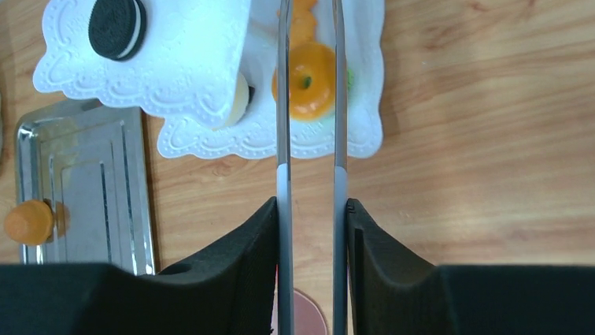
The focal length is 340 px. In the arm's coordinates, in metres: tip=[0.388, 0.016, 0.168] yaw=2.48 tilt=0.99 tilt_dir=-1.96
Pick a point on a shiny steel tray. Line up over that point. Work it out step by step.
Shiny steel tray: pixel (80, 144)
Spot straight below the gripper: (390, 196)
Offset right in the picture ≈ -0.416 m
Offset up in the picture ≈ 0.064 m
Picture right, in the arm's axes = (cos(yaw), sin(yaw)) = (cos(2.48), sin(2.48)) = (-0.789, 0.614)
Picture up, in the arm's axes = (-sin(yaw), cos(yaw)) = (-0.614, -0.789)
Move = offset right × picture right + offset up × picture up = -0.416 × (-0.789, 0.614) + 0.064 × (-0.614, -0.789) = (0.289, -0.306) m
Goal = tip + move = (0.388, 0.016) + (0.289, -0.306) = (0.677, -0.290) m
Length of the move = √(0.289² + (-0.306)²) = 0.421 m
Already lined up (within 0.02 m)? 0.421 ≥ 0.02, so no
